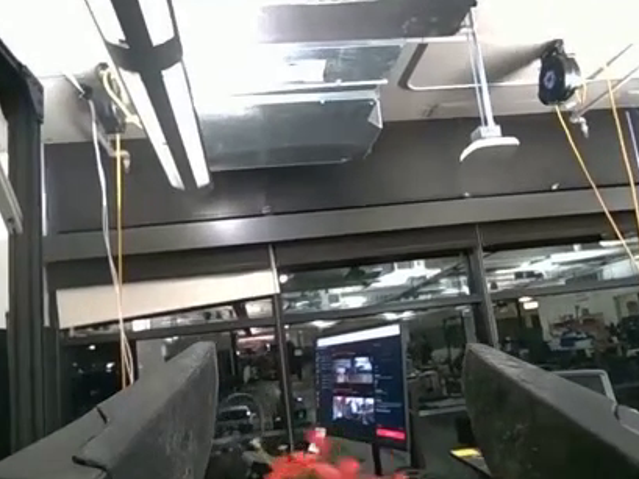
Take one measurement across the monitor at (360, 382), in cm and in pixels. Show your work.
True size ≈ 29.9 cm
Endpoints: (358, 331), (363, 440)
Size in the image = √((363 - 358)² + (440 - 331)²) = 109 px
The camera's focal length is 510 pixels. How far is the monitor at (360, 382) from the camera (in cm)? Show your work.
Depth = focal length · true size / size in the image = 510 · 29.9 / 109 = 139.9 cm
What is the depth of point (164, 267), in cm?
357.7
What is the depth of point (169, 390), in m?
0.08
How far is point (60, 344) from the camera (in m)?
3.46
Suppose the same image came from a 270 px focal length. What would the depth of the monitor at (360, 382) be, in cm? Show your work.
Depth = focal length · true size / size in the image = 270 · 29.9 / 109 = 74.1 cm
